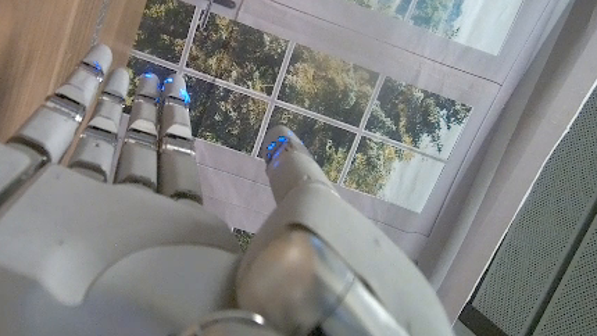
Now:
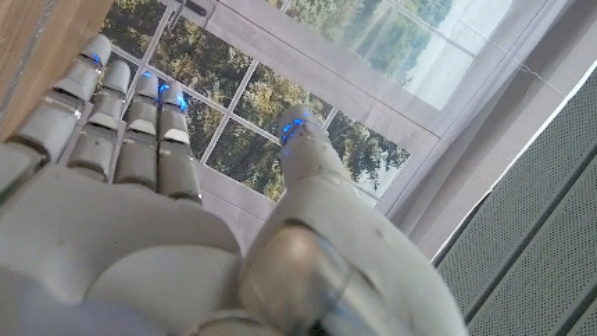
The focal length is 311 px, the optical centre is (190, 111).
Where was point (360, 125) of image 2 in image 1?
[411, 87]
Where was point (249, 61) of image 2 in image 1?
[285, 44]
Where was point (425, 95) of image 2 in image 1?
[477, 42]
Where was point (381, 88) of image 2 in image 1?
[427, 44]
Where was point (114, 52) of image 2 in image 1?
[150, 61]
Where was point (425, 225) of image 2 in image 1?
[501, 180]
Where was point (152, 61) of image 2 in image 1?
[189, 64]
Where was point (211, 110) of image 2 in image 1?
[255, 101]
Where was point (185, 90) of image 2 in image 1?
[224, 86]
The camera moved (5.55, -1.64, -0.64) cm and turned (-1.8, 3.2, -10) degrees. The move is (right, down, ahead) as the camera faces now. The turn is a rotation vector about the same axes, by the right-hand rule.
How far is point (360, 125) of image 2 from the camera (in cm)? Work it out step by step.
In image 1: (411, 87)
Lens distortion: small
Without the rotation = (411, 87) rotated by (1.8, -3.2, 10) degrees = (388, 114)
Shift in x = 388 - 360 = 28 px
Pixels from centre = 388 - 190 = 198 px
Depth = (focal length * move right - pixels from centre * move ahead) / shift = (311 * 5.55 - 198 * (-0.64)) / 28 = (1726.05 - (-126.72)) / 28 = 1852.77 / 28 = 66.2 cm
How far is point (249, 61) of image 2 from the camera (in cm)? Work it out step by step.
In image 1: (285, 44)
Lens distortion: small
Without the rotation = (285, 44) rotated by (1.8, -3.2, 10) degrees = (278, 51)
Shift in x = 278 - 249 = 29 px
Pixels from centre = 278 - 190 = 88 px
Depth = (focal length * move right - pixels from centre * move ahead) / shift = (311 * 5.55 - 88 * (-0.64)) / 29 = (1726.05 - (-56.32)) / 29 = 1782.37 / 29 = 61.5 cm
